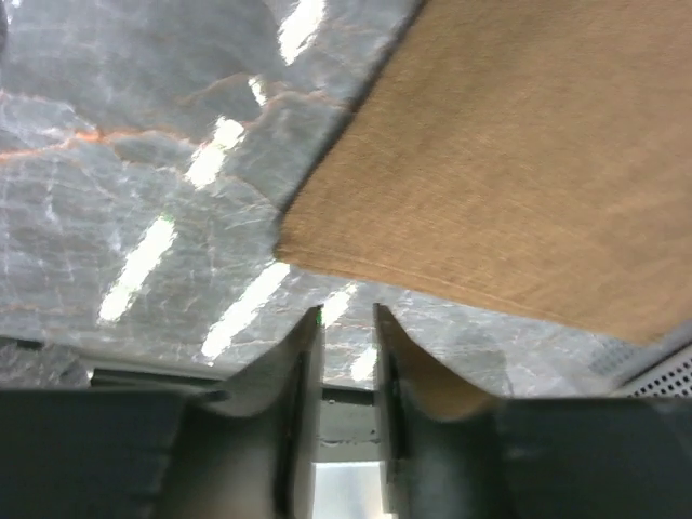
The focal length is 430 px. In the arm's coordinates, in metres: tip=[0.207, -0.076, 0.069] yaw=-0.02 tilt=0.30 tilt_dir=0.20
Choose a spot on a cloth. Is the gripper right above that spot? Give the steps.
Cloth: at (508, 173)
Going straight down, the gripper lands at: (306, 202)
Offset right in the picture ≈ 0.105 m
Offset up in the picture ≈ -0.006 m (as if seen from straight overhead; perspective puts the point's pixel above the landing spot)
Picture right, in the arm's axes = (cos(yaw), sin(yaw)) = (cos(-0.02), sin(-0.02)) = (1.000, -0.020)
Picture up, in the arm's axes = (-sin(yaw), cos(yaw)) = (0.020, 1.000)
Move = offset right × picture right + offset up × picture up = 0.105 × (1.000, -0.020) + (-0.006) × (0.020, 1.000) = (0.105, -0.008) m
New position = tip + move = (0.207, -0.076) + (0.105, -0.008) = (0.312, -0.084) m
Length of the move = √(0.105² + (-0.008)²) = 0.105 m
Lined up (within 0.02 m)? 0.105 ≥ 0.02, so no
